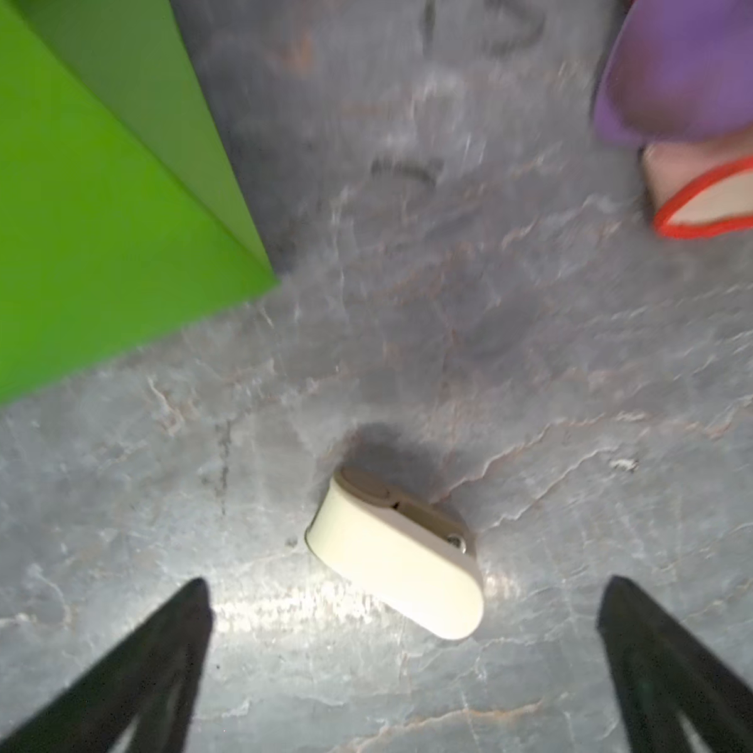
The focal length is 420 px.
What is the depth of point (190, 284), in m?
0.14
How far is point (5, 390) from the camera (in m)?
0.16
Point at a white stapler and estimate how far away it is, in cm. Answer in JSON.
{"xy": [379, 537], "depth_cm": 14.5}
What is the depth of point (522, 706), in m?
0.18
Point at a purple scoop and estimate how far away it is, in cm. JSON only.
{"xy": [710, 64], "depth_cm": 15.9}
